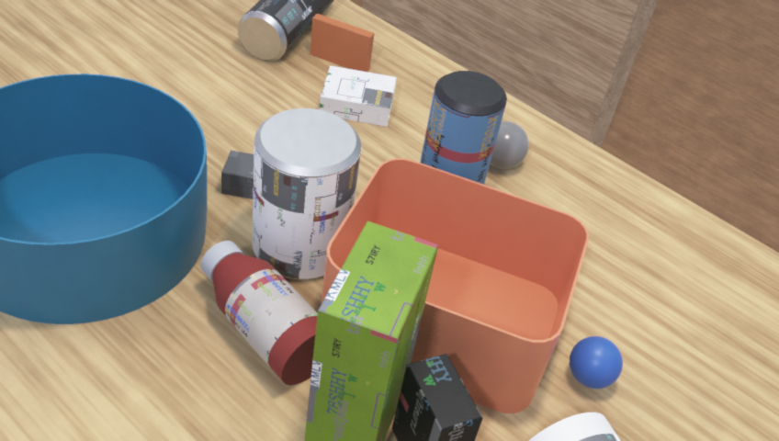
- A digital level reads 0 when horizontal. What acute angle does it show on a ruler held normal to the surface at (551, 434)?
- around 60°
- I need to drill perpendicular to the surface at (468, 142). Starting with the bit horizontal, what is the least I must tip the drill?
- around 0°
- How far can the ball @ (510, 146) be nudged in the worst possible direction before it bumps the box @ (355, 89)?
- around 9 cm
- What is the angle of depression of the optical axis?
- around 43°
